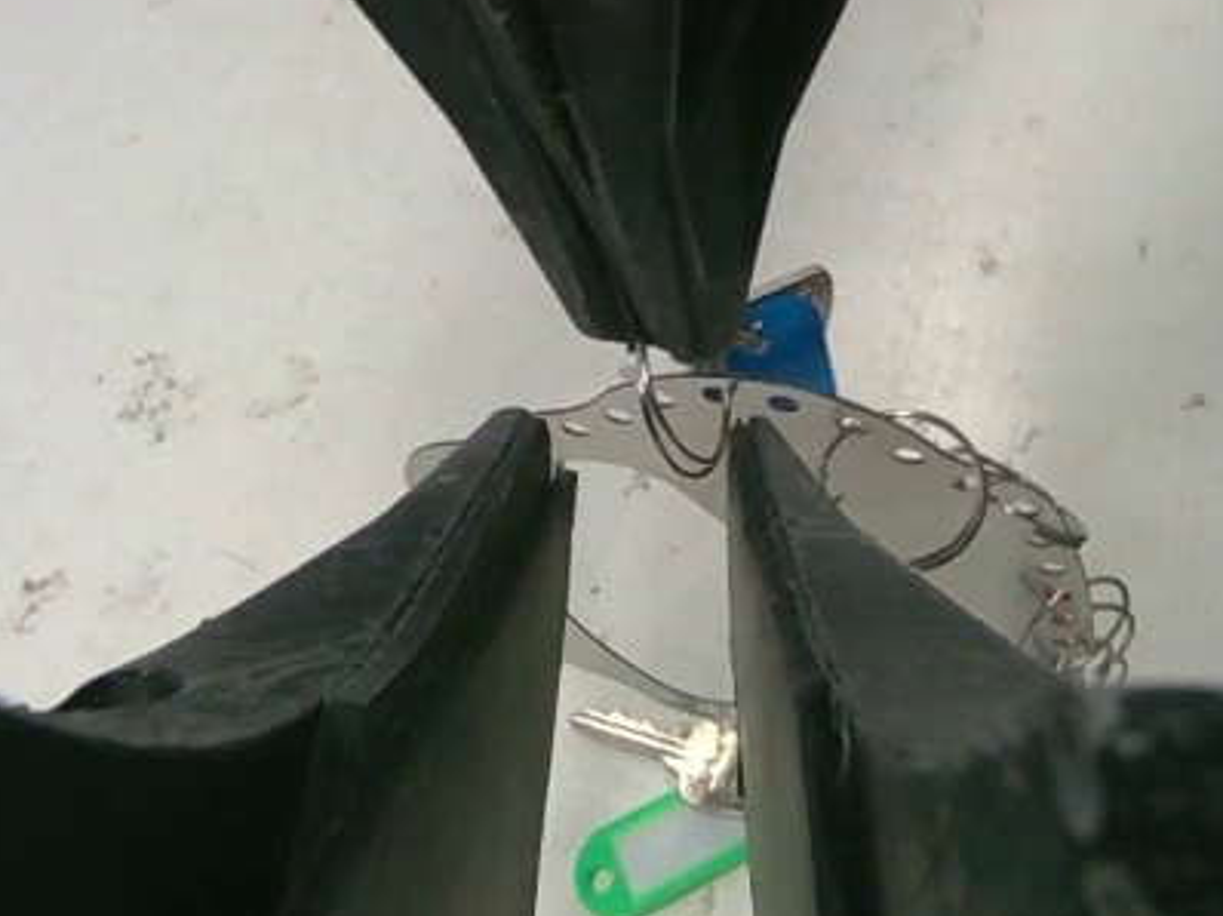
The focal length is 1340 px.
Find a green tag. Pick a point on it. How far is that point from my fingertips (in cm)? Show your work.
Where the fingertips would meet: pixel (635, 438), depth ≈ 14.9 cm
Green tag: pixel (665, 846), depth ≈ 31.0 cm
Forward = object depth − fingertip depth = 31.0 − 14.9 = 16.1 cm
Right of the fingertips ≈ 0.1 cm
Down from the fingertips ≈ 11.4 cm
Straight-line distance = √(forward² + right² + down²) = √(16.1² + 0.1² + 11.4²) = 19.7 cm
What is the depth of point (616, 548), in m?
0.358
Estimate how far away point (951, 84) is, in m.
0.427
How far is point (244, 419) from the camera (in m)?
0.413
